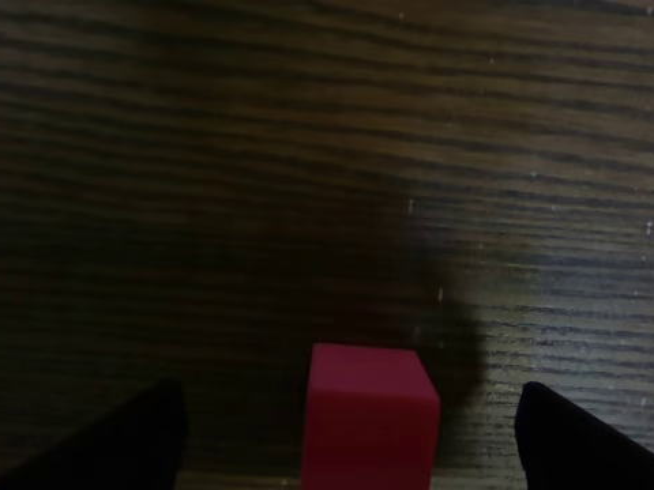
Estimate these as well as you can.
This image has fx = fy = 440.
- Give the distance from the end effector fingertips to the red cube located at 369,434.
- 1.2cm
